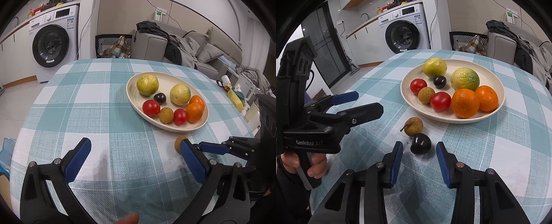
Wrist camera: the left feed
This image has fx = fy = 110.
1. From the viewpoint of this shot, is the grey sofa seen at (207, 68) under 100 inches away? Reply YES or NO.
YES
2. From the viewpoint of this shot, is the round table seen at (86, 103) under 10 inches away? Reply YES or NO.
YES
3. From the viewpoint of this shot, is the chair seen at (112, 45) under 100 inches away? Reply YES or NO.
YES
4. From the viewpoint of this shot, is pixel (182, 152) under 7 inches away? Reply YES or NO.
YES
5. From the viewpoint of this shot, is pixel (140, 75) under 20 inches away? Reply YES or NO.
YES
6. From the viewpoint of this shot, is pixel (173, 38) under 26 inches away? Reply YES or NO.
NO
